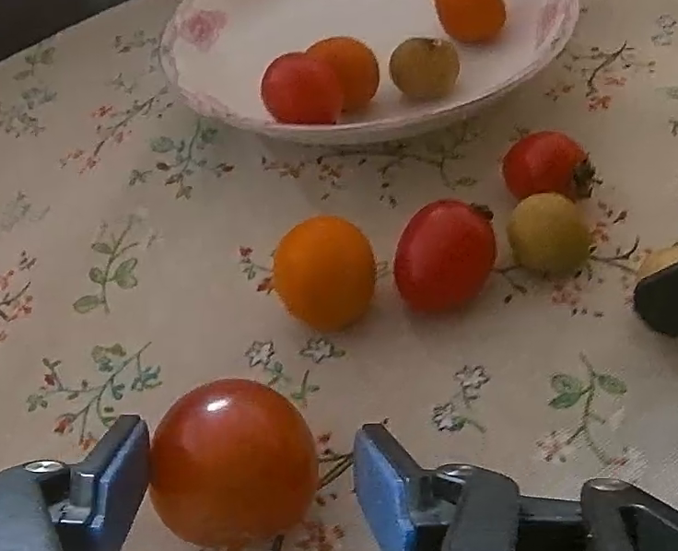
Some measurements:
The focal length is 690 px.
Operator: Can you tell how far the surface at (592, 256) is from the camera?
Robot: approximately 21.7 cm
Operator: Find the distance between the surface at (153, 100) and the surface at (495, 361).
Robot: approximately 20.3 cm
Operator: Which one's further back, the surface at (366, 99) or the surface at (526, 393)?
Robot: the surface at (366, 99)
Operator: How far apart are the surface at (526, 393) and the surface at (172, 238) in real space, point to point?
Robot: approximately 14.0 cm
